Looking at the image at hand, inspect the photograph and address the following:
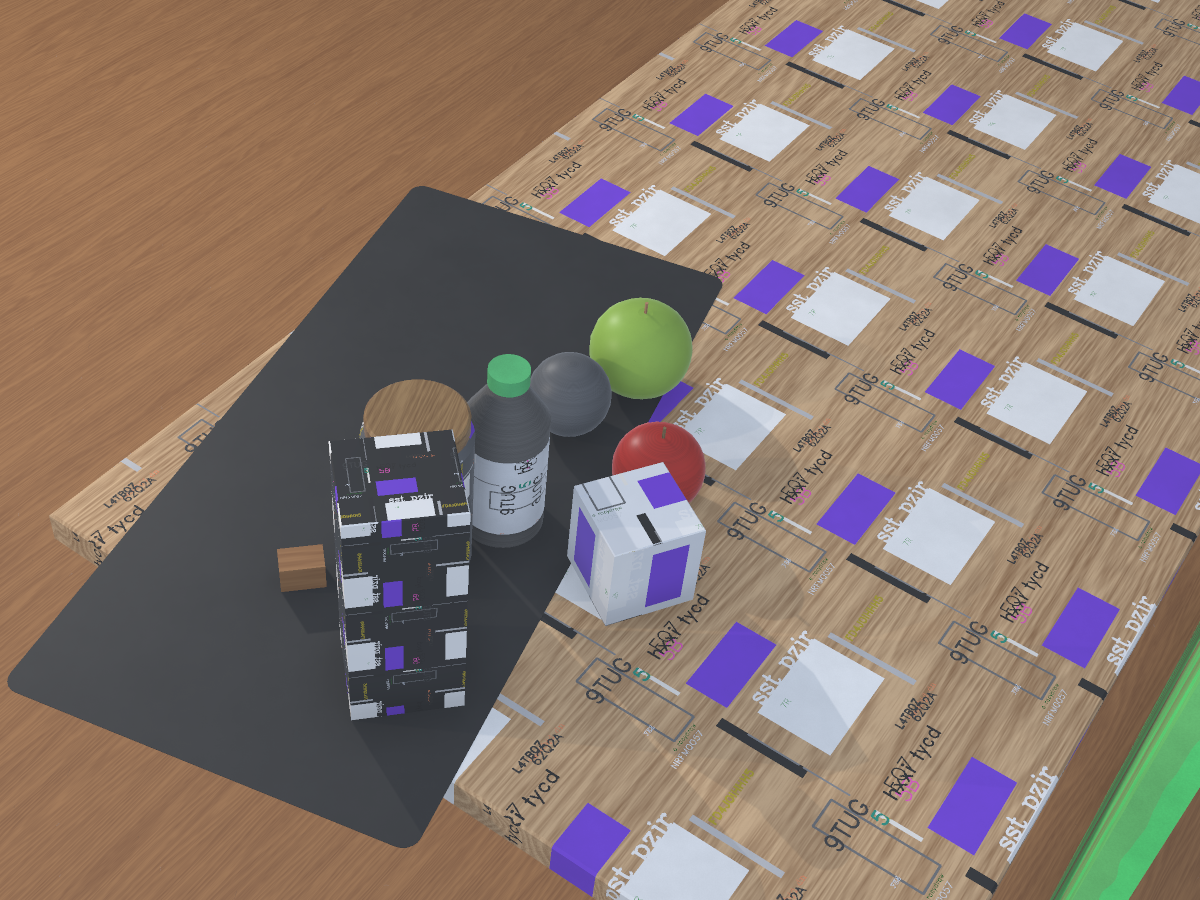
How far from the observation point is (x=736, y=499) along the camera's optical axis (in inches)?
49.15

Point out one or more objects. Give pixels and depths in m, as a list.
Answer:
- box (635,543): 1.104 m
- bottle (509,455): 1.124 m

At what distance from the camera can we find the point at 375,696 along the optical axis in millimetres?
1064

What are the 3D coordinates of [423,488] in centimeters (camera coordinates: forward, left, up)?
(96.3, 10.6, -2.3)

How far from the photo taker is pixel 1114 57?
5.752ft

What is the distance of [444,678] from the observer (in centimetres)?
106.6

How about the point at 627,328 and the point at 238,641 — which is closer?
the point at 238,641

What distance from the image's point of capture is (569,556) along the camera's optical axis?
3.898ft

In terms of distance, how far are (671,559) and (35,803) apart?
2.968ft

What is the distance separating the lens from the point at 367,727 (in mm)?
1075

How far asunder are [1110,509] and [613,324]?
0.421 m

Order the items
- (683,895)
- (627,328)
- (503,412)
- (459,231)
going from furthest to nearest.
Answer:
(459,231) > (627,328) > (503,412) > (683,895)

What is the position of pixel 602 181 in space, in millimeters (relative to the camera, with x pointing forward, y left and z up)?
(1522, -2, 255)

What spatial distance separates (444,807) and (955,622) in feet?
2.424

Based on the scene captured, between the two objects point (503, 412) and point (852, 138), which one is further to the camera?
point (852, 138)

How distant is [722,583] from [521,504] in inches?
6.33

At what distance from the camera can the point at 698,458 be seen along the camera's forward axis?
1201 millimetres

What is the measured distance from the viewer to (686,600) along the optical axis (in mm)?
1171
